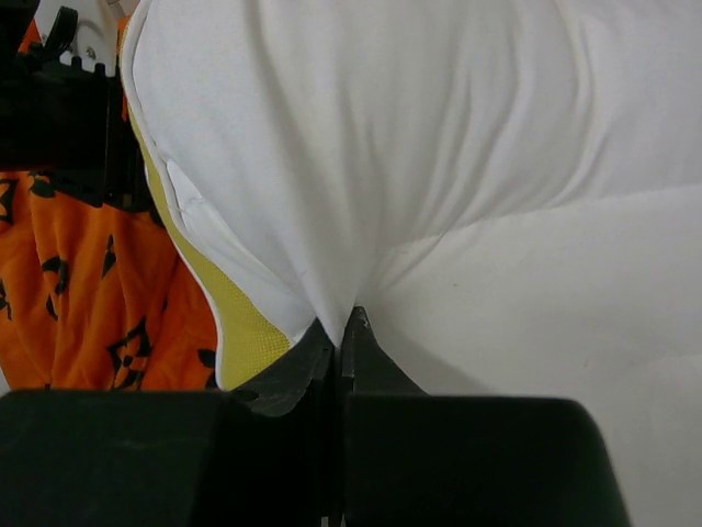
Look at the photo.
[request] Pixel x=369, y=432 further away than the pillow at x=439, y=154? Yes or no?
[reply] no
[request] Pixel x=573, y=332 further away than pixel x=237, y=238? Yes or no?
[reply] yes
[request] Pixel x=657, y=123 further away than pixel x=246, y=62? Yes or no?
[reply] yes
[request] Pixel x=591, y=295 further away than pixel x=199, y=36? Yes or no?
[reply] yes
